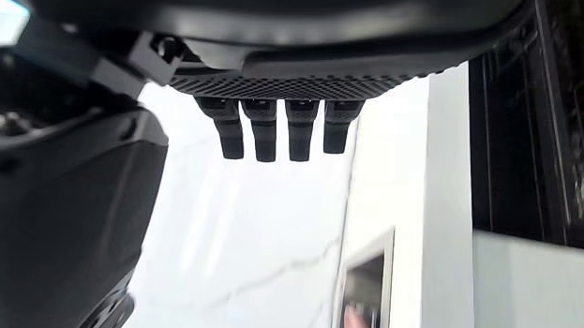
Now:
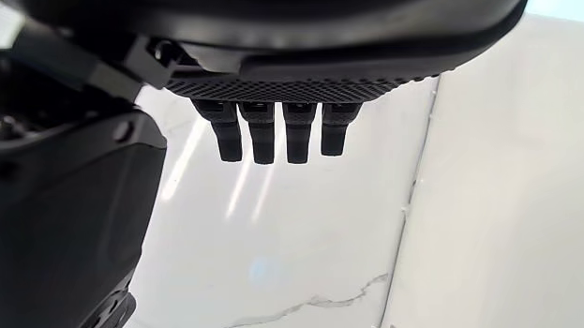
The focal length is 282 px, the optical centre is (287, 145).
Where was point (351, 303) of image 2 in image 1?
[319, 259]
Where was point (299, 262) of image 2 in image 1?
[282, 239]
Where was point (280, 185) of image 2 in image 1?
[263, 188]
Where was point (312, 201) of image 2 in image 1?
[286, 197]
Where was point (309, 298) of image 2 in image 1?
[291, 261]
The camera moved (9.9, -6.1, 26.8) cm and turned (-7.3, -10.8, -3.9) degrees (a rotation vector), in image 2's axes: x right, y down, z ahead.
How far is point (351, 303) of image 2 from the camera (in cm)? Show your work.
Same point in image 1: (319, 259)
Lens distortion: small
Without the rotation = (319, 259) rotated by (7.3, 10.8, 3.9) degrees = (365, 226)
Parallax in y = 226 - 303 = -77 px
Pixels from centre = 226 - 145 = 81 px
Depth = (focal length · move down - pixels from centre · move ahead) / parallax = (282 · (-6.1) - 81 · 26.8) / (-77) = (-1720.2 - 2170.8) / (-77) = -3891 / (-77) = 50.5 cm
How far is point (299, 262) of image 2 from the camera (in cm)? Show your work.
Same point in image 1: (282, 239)
Lens distortion: small
Without the rotation = (282, 239) rotated by (7.3, 10.8, 3.9) degrees = (330, 203)
Parallax in y = 203 - 262 = -59 px
Pixels from centre = 203 - 145 = 58 px
Depth = (focal length · move down - pixels from centre · move ahead) / parallax = (282 · (-6.1) - 58 · 26.8) / (-59) = (-1720.2 - 1554.4) / (-59) = -3274.6 / (-59) = 55.5 cm
